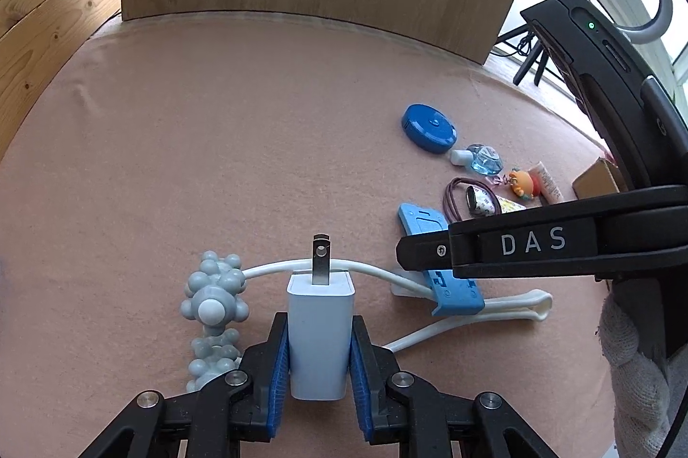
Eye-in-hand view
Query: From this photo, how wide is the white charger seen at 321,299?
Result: I'd put it at 2.3 cm.
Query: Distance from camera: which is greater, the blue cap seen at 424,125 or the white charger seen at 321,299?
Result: The blue cap sits farther back.
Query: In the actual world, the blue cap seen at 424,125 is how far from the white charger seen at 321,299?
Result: Around 18.3 cm.
